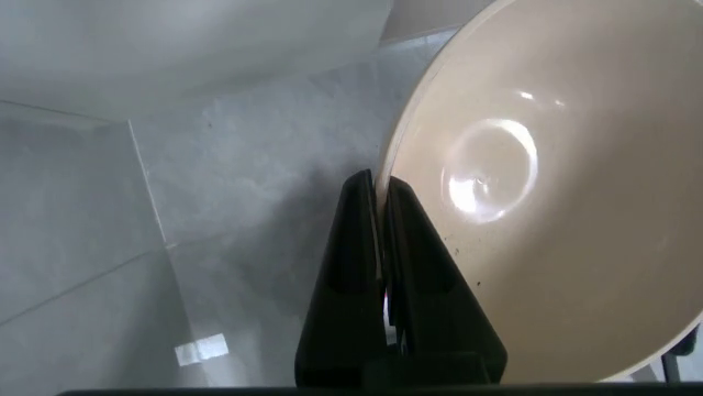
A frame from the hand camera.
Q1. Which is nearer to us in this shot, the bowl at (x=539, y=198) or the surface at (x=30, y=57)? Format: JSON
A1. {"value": "bowl at (x=539, y=198)"}

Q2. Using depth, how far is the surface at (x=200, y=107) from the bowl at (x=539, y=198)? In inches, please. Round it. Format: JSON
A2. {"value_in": 23}

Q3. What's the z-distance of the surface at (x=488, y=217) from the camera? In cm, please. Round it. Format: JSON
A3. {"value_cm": 16}

